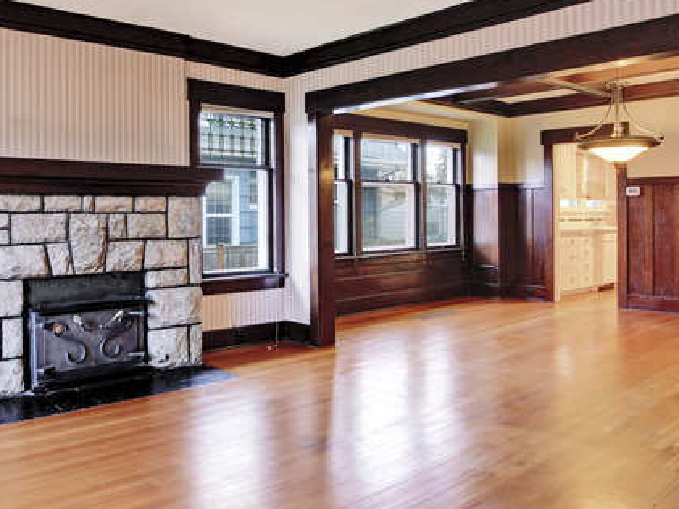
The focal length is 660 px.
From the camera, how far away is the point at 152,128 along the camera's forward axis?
17.5 feet

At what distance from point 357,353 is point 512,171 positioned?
527 centimetres

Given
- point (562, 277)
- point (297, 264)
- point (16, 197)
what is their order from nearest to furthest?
point (16, 197) < point (297, 264) < point (562, 277)

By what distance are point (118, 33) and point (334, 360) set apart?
10.6ft

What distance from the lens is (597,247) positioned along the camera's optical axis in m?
11.4

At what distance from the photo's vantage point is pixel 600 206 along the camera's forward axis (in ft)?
37.8

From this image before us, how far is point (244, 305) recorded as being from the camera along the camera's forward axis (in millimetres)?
6197

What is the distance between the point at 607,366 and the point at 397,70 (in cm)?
295

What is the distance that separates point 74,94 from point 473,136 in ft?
22.4

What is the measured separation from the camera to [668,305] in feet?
28.8

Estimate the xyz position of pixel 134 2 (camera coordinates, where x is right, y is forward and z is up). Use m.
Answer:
(-1.46, 4.62, 1.80)

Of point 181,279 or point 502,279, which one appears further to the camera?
point 502,279

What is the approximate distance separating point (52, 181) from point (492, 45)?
3242mm

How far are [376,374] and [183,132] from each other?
102 inches

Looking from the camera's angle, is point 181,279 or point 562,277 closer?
point 181,279

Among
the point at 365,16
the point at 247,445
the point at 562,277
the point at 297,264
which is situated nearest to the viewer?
the point at 247,445

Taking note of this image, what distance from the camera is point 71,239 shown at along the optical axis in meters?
4.58

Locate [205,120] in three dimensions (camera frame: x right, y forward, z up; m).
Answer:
(-1.24, 5.98, 1.23)

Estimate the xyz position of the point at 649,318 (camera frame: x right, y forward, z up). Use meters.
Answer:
(3.60, 8.34, -0.77)

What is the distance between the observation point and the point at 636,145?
22.3 ft

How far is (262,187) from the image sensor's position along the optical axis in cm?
646

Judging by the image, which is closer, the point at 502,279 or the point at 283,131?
the point at 283,131

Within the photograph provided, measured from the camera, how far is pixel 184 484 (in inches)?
117
